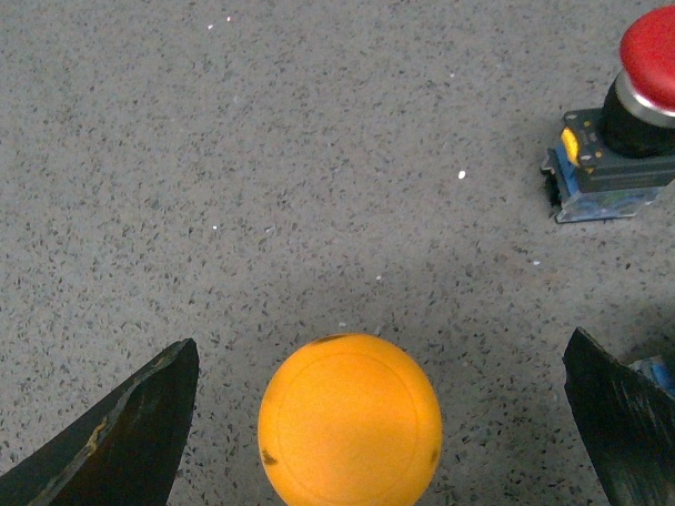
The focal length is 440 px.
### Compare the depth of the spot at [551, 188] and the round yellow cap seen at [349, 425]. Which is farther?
The spot at [551, 188] is the more distant one.

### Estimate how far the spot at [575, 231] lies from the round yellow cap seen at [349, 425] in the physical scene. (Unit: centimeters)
Approximately 14.3 centimeters.

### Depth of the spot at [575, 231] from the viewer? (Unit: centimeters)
Its depth is about 18.4 centimeters.

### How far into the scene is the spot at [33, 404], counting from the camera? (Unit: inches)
It's 6.7 inches away.

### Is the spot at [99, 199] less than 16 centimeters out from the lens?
No.

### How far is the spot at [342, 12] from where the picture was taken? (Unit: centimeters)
I'd estimate 25.5 centimeters.

